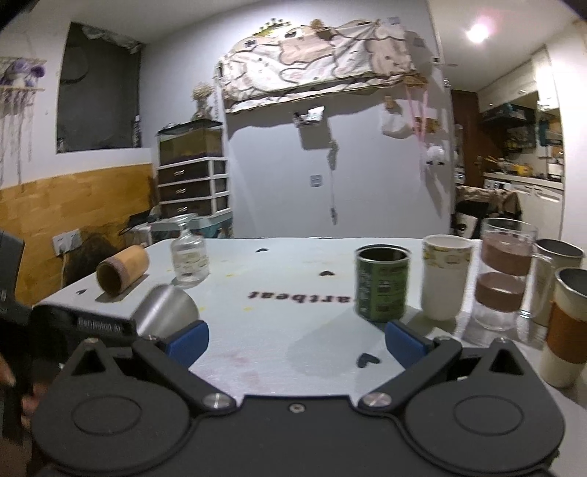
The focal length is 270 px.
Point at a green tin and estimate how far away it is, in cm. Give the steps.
Position in the image: (382, 284)
Edges: (355, 284), (408, 284)
Size in the image = 408 − 355 = 53 px
Actual size ≈ 6.7 cm
Distance = focal length × actual size ÷ size in the image = 270 × 6.7 ÷ 53 = 34.1 cm
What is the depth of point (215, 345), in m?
0.302
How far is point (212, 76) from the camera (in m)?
1.202
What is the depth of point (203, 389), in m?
0.060
